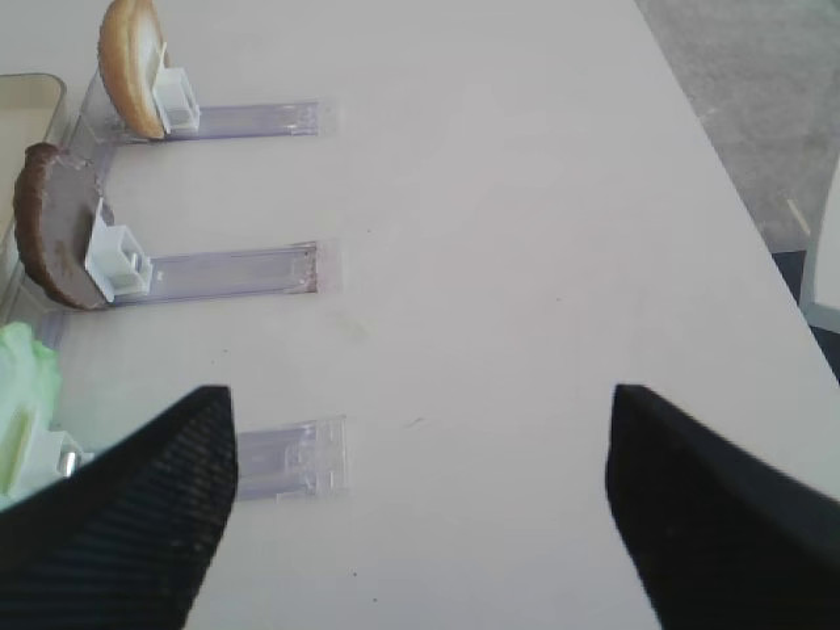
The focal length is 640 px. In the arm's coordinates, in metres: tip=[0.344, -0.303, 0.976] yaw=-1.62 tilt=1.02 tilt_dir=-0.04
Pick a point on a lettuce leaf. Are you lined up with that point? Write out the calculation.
Lettuce leaf: pixel (26, 379)
Spot straight below the gripper: (429, 623)
Gap right in the image ≈ -0.182 m
Gap up in the image ≈ 0.092 m
Image right, in the arm's axes = (cos(yaw), sin(yaw)) = (cos(-1.62), sin(-1.62)) = (-0.049, -0.999)
Image up, in the arm's axes = (-sin(yaw), cos(yaw)) = (0.999, -0.049)
Move = gap right · image right + gap up · image up = -0.182 · (-0.049, -0.999) + 0.092 · (0.999, -0.049) = (0.101, 0.177) m
Goal = tip + move = (0.344, -0.303) + (0.101, 0.177) = (0.445, -0.126) m
Length of the move = √(0.101² + 0.177²) = 0.204 m
Lined up (within 0.02 m)? 0.204 ≥ 0.02, so no
